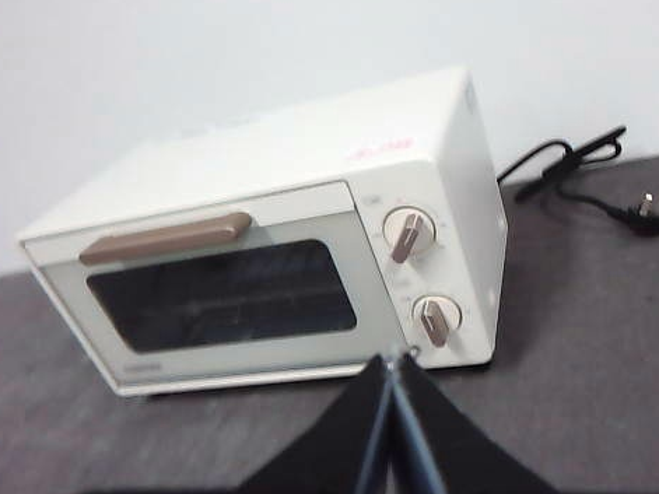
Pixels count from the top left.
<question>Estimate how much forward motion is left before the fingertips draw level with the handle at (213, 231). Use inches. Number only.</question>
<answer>11.7</answer>
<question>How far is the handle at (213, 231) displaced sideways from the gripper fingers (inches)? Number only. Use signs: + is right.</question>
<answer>-4.9</answer>
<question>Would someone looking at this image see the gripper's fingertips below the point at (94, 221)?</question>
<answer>yes</answer>
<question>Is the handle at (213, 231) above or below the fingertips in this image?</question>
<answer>above</answer>
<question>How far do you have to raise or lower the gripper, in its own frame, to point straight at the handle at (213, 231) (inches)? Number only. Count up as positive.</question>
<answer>-3.0</answer>
